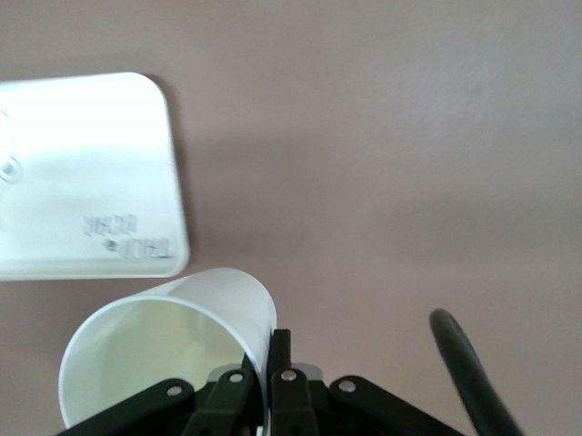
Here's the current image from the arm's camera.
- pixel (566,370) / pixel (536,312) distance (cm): 8.3
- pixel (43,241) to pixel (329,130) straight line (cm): 36.6
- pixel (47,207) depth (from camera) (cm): 40.9
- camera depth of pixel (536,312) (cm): 38.0
